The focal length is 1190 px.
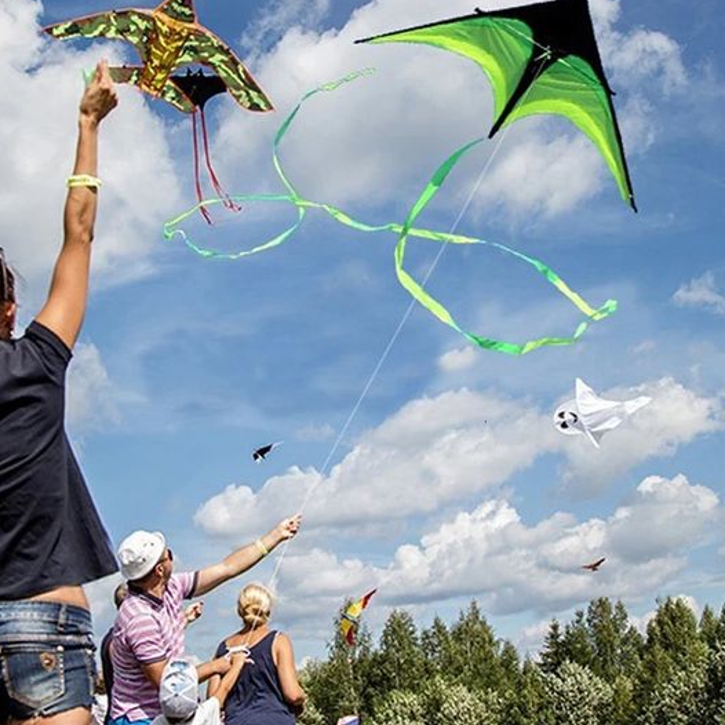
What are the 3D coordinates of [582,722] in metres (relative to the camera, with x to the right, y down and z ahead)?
(7.77, 12.74, 42.40)

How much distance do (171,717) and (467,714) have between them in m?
45.1

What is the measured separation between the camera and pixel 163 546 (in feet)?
14.4

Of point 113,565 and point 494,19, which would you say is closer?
point 113,565

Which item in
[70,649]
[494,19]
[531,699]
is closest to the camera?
[70,649]

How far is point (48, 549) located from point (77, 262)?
523 millimetres

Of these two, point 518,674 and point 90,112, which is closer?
point 90,112

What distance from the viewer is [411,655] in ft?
183

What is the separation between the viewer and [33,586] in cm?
208

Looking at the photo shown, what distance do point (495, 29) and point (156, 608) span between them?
4.35 metres

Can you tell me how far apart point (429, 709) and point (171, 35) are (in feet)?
156

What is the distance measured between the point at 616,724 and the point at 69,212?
40835mm

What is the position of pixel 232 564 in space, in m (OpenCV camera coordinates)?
(-0.50, 0.78, 4.59)

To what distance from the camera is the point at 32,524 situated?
2112mm

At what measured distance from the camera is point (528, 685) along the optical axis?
45.5m

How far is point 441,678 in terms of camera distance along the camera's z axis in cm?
5056

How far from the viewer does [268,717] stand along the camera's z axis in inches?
195

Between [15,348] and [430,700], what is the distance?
160 ft

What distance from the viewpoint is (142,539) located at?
4359 millimetres

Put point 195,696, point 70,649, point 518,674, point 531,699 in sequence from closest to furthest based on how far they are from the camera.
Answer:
point 70,649, point 195,696, point 531,699, point 518,674

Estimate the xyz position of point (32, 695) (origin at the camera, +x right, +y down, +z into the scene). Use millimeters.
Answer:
(-562, 566, 2026)

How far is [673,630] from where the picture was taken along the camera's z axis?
174 ft
